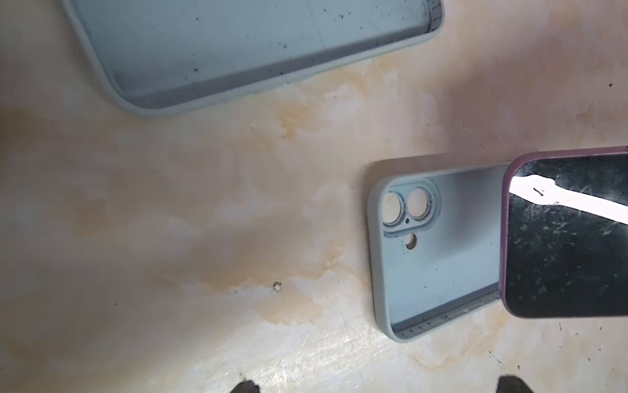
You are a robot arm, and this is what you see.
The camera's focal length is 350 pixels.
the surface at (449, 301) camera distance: 0.183 m.
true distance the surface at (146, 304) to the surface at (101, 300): 0.012 m.
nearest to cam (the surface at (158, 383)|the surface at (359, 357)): The surface at (158, 383).
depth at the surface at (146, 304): 0.131 m.
